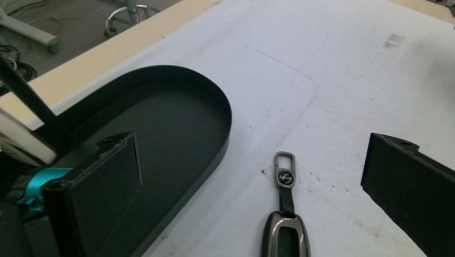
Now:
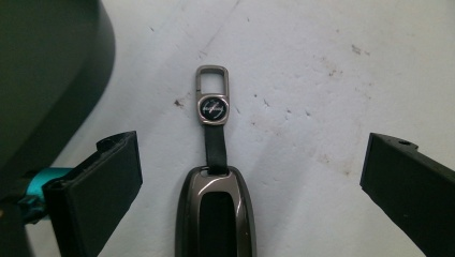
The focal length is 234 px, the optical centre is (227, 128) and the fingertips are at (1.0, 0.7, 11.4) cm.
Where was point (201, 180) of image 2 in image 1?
[278, 218]
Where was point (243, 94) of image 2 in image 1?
[303, 172]
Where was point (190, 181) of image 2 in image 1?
[271, 219]
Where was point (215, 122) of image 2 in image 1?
[286, 186]
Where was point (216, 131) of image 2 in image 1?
[287, 191]
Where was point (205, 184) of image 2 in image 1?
[281, 219]
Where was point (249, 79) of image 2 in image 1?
[307, 163]
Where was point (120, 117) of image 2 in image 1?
[230, 175]
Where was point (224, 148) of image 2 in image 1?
[292, 202]
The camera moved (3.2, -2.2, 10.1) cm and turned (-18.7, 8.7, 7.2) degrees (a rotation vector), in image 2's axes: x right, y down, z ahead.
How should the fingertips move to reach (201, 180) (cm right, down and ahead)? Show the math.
In image 1: (278, 218)
Lens distortion: small
With the camera's turn undone = (278, 218) rotated by (18.7, -8.7, -7.2) degrees = (245, 132)
Disparity in y = 132 - 180 = -48 px
Pixels from centre = 132 - 128 = 4 px
Depth = (focal length × move down - pixels from centre × move ahead) / disparity = (234 × (-2.2) - 4 × 10.1) / (-48) = (-514.8 - 40.4) / (-48) = -555.2 / (-48) = 11.6 cm
Right of the camera = (x - centre x) × depth / focal length = (201 - 227) × 11.6 / 234 = -1.3 cm
Down from the camera = (y - centre y) × depth / focal length = (180 - 128) × 11.6 / 234 = 2.6 cm
Offset = (right, down, depth) - fingertips = (-1.3, 2.6, 11.6) - (1.0, 0.7, 11.4) = (-2.3, 1.9, 0.2) cm
Between the fingers? no
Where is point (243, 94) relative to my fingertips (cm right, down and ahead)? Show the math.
In image 1: (303, 172)
Lens distortion: small
With the camera's turn undone = (303, 172) rotated by (18.7, -8.7, -7.2) degrees = (265, 87)
Disparity in x = 265 - 243 = 22 px
Pixels from centre = 265 - 227 = 38 px
Depth = (focal length × move right - pixels from centre × move ahead) / disparity = (234 × 3.2 - 38 × 10.1) / 22 = (748.8 - 383.8) / 22 = 365 / 22 = 16.6 cm
Right of the camera = (x - centre x) × depth / focal length = (243 - 227) × 16.6 / 234 = 1.1 cm
Down from the camera = (y - centre y) × depth / focal length = (94 - 128) × 16.6 / 234 = -2.4 cm
Offset = (right, down, depth) - fingertips = (1.1, -2.4, 16.6) - (1.0, 0.7, 11.4) = (0.1, -3.1, 5.2) cm
Between the fingers? no
